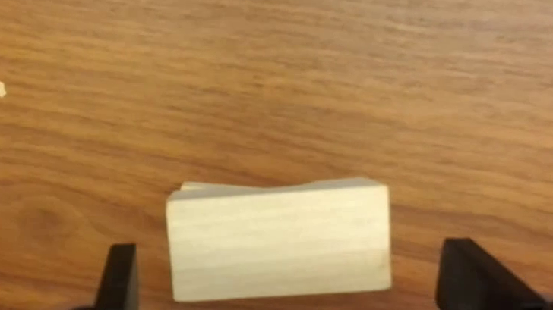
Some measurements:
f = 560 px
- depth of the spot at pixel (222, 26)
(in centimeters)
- about 19.5 centimeters
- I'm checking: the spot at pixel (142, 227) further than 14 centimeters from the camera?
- yes
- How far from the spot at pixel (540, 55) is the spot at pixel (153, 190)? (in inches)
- about 5.4 inches
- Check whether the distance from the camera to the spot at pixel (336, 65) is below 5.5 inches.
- no
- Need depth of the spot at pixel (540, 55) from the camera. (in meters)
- about 0.203 meters
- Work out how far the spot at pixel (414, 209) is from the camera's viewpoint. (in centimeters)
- about 20.3 centimeters
